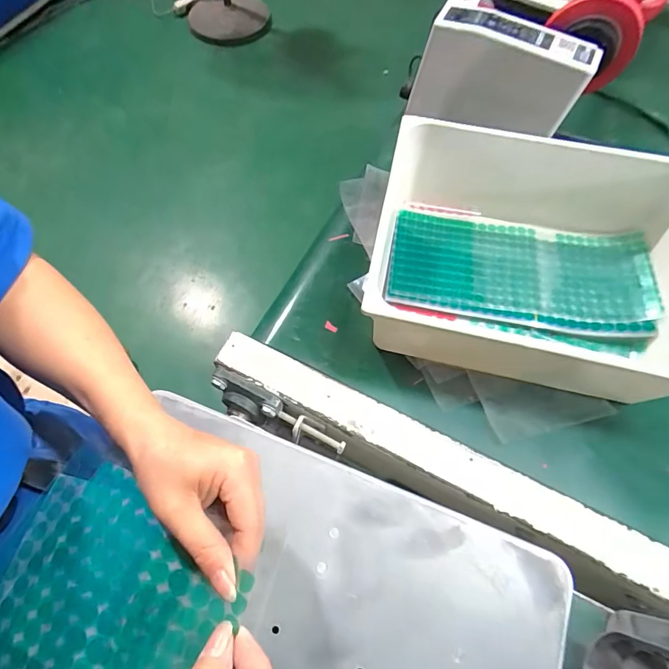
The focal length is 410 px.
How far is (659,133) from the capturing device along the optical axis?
0.790m

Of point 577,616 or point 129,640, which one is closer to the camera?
point 129,640

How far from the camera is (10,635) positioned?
0.215 metres

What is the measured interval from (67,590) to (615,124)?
40.19 inches

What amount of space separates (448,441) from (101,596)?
350 millimetres

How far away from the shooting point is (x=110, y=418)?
23.6cm

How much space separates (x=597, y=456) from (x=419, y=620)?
29.7 centimetres

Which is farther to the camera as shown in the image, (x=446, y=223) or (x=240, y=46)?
(x=240, y=46)

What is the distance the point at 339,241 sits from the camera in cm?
57.2

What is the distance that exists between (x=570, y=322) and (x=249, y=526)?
463 millimetres

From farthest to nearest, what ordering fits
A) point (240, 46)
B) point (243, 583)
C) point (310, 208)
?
point (240, 46) → point (310, 208) → point (243, 583)

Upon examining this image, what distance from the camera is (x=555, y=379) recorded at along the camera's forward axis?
0.465m

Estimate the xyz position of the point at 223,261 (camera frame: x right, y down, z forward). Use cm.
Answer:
(-49.8, -32.4, 180.6)

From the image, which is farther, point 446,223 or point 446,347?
point 446,223

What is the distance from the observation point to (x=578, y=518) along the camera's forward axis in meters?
0.427

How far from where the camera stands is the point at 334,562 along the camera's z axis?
0.281 m

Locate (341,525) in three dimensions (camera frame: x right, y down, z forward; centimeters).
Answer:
(0.5, 13.9, 29.2)

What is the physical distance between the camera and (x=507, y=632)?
0.875ft

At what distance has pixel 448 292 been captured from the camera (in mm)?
526

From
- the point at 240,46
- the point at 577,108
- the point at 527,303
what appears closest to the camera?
the point at 527,303

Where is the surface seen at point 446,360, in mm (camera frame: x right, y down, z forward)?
(129, 32, 489)

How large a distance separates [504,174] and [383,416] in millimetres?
347

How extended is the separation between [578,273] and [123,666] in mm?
602
